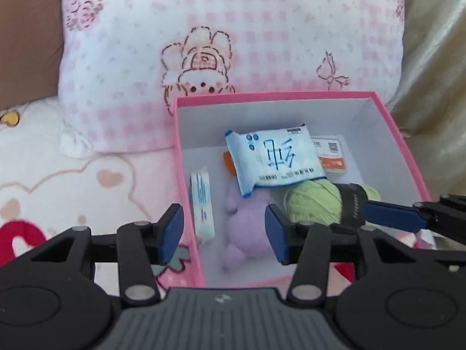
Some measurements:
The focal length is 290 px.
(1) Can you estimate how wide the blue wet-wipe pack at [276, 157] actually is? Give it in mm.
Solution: 71
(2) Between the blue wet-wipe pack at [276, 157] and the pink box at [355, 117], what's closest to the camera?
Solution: blue wet-wipe pack
